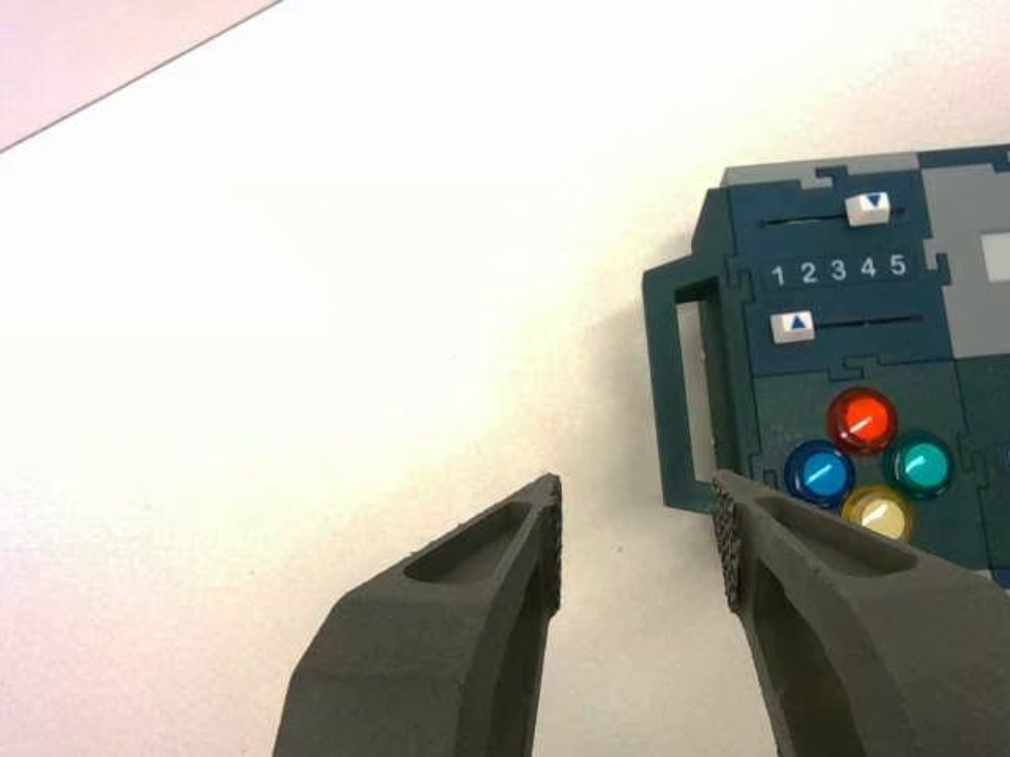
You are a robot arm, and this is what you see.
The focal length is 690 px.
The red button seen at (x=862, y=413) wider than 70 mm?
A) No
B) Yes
A)
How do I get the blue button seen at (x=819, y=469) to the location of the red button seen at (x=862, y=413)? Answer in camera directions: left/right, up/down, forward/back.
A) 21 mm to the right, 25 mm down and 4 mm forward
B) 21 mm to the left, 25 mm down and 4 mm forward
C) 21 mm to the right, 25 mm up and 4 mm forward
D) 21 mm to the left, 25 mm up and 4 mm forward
C)
